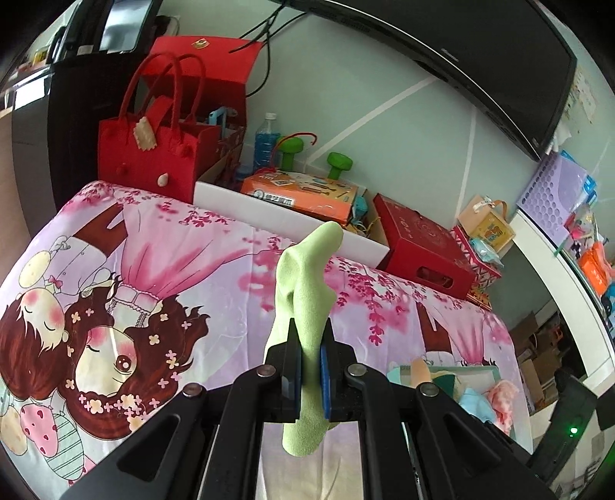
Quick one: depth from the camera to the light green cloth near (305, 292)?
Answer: About 99 millimeters.
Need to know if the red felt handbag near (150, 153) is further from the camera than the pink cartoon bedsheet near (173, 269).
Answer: Yes.
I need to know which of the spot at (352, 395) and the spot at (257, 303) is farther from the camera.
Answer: The spot at (257, 303).
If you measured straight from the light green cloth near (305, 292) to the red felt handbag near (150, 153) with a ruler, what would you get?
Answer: About 470 millimeters.
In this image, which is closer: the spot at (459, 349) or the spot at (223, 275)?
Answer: The spot at (223, 275).
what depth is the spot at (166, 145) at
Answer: About 353 millimeters.
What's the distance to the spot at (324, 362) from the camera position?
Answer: About 83 millimeters.
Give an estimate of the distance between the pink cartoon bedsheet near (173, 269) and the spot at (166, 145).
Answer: About 262 millimeters.
